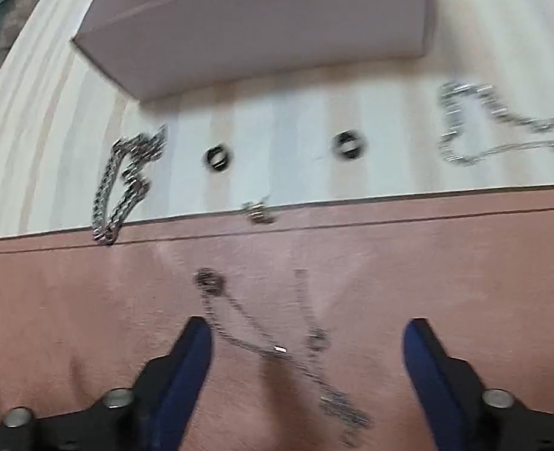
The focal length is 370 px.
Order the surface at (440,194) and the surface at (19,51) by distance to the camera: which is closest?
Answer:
The surface at (440,194).
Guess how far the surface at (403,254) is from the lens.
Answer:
15.4 cm.
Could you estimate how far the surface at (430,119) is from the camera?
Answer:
16.7 cm.
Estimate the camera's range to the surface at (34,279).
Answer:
21.2 cm.
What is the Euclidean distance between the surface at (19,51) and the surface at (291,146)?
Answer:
38.2 cm.
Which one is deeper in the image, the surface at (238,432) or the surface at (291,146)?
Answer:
The surface at (291,146).
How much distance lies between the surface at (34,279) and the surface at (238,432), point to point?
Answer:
16.9 cm.
